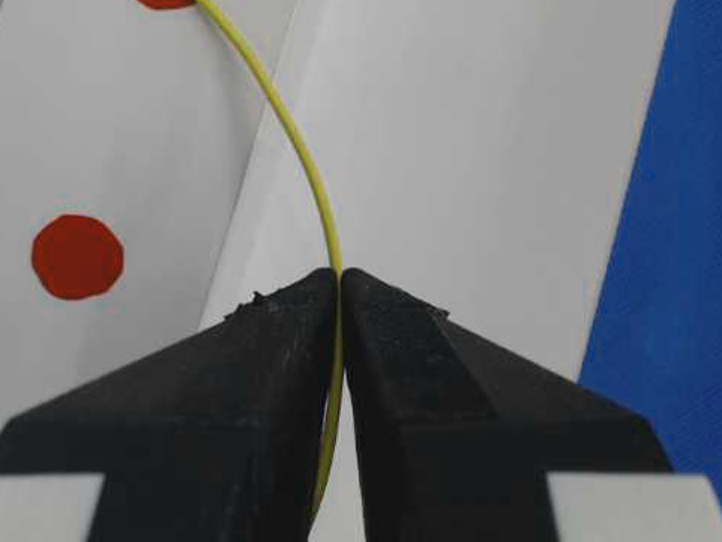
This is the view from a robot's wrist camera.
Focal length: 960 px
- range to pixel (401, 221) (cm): 21
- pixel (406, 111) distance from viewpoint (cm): 21
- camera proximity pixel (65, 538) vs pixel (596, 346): pixel (65, 538)
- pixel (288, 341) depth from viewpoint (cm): 11
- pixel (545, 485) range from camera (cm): 7
